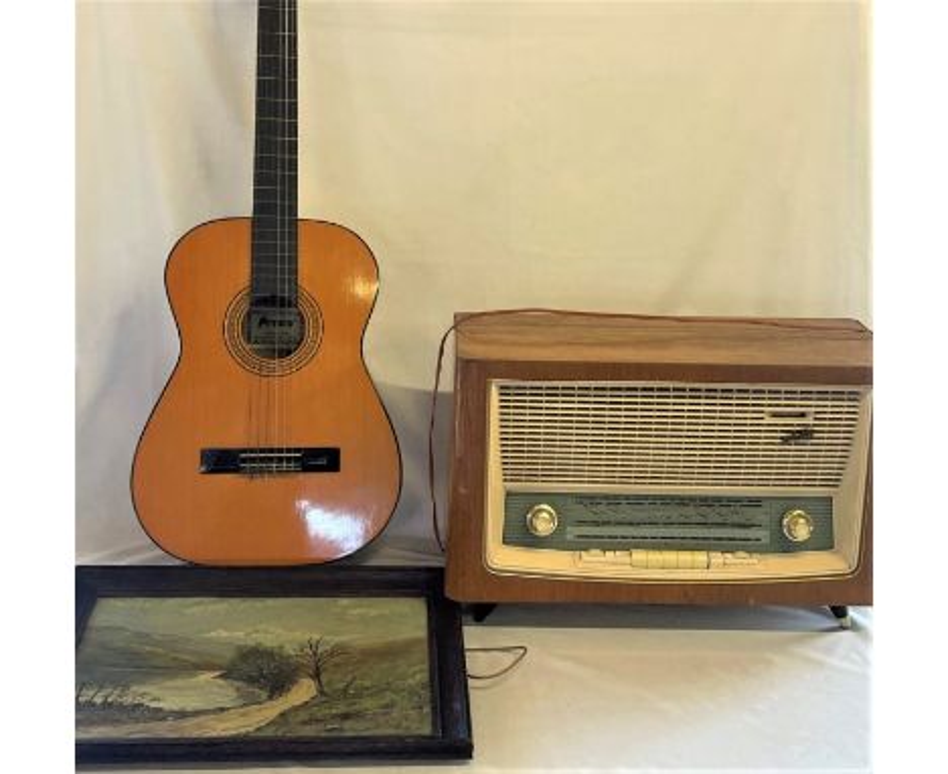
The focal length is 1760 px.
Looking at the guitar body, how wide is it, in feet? 1.1 feet
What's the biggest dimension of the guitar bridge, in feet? 0.6 feet
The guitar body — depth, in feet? 8.0 feet
